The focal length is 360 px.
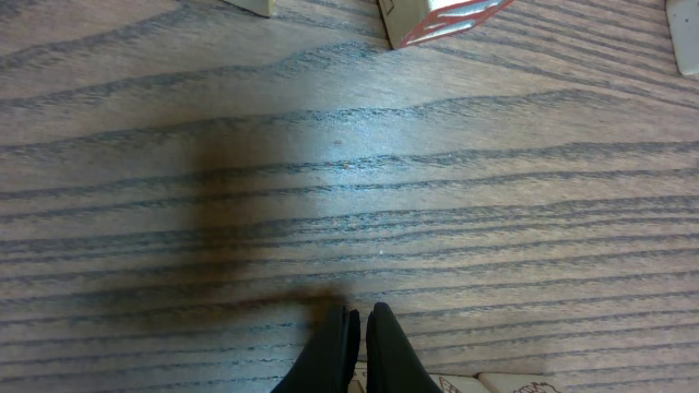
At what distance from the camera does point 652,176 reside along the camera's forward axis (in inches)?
5.38

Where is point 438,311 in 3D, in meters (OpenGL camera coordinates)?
(0.030, -0.039, -0.122)

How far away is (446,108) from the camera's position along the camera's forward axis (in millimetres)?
117

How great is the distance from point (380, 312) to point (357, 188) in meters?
0.04

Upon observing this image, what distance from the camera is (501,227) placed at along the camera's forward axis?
0.409 feet

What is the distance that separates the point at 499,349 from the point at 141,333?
119 millimetres

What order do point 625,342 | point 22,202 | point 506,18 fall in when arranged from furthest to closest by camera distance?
point 625,342
point 506,18
point 22,202

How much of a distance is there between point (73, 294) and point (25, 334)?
0.02m

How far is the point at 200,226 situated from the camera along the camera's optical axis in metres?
0.10

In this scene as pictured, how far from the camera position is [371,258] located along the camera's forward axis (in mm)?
116

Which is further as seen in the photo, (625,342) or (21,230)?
(625,342)

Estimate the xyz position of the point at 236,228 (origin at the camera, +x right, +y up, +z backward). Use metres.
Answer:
(-0.034, -0.009, -0.106)

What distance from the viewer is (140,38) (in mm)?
98

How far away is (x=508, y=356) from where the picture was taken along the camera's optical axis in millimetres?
129

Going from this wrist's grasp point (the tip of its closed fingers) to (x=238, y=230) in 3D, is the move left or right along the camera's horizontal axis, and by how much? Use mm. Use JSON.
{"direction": "left", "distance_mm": 33}

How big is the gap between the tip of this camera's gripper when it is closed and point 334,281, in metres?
0.02

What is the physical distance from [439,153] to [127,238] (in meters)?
0.10

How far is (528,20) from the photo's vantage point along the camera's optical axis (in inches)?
4.77

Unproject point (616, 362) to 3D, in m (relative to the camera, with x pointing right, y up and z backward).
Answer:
(0.106, -0.066, -0.140)

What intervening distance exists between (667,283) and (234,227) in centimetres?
16.9

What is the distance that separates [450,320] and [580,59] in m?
0.10

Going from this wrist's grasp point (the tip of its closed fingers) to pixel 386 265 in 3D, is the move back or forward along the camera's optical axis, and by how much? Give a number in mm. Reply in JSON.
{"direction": "forward", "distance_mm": 22}

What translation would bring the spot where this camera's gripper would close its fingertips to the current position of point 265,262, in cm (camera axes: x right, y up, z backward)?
(-2.5, 1.4, -1.4)

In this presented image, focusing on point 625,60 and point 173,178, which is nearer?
point 173,178

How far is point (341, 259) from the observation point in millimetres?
114

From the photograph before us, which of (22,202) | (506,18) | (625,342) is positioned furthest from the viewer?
(625,342)

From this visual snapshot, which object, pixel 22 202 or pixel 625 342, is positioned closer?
pixel 22 202
